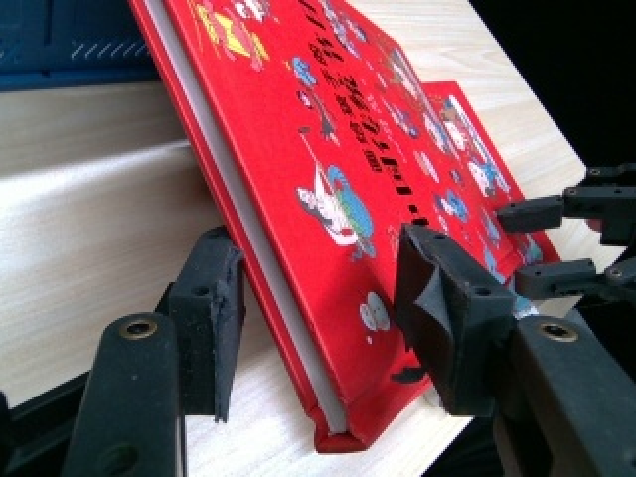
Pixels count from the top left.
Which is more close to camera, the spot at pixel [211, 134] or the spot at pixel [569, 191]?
the spot at pixel [211, 134]

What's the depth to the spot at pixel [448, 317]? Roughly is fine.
81 millimetres

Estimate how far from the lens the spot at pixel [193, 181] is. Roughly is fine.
218 millimetres

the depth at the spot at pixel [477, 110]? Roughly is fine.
425 millimetres

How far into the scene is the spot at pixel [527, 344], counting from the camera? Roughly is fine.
68 millimetres

